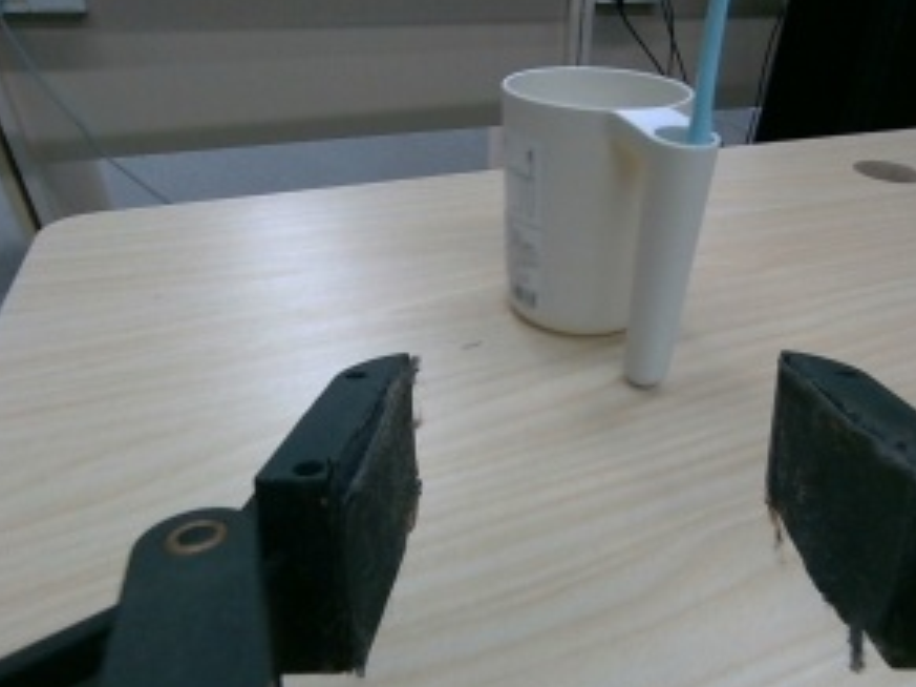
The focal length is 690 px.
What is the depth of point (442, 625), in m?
0.179
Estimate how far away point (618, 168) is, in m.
0.249
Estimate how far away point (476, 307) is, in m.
0.317
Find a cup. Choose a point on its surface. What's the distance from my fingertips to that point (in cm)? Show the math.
Where the fingertips would meet: at (599, 398), depth ≈ 11.4 cm
Cup: at (609, 178), depth ≈ 25.1 cm
Forward = object depth - fingertip depth = 25.1 - 11.4 = 13.7 cm
Right of the fingertips ≈ 1.5 cm
Down from the fingertips ≈ -7.2 cm
Total distance = √(forward² + right² + down²) = √(13.7² + 1.5² + (-7.2)²) = 15.5 cm
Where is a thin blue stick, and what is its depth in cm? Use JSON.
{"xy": [700, 99], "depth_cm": 21.1}
